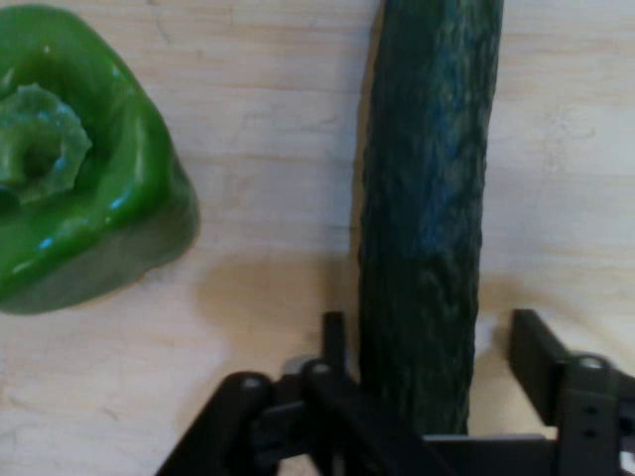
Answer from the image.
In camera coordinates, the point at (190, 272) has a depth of twenty-one centimetres.
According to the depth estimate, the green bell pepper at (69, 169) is fifteen centimetres from the camera.
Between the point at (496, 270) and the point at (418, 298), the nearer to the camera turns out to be the point at (418, 298).
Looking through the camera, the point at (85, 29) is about fifteen centimetres away.
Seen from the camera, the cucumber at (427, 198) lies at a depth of eighteen centimetres.
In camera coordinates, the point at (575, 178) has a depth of twenty-one centimetres.
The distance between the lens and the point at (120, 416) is twenty-one centimetres.
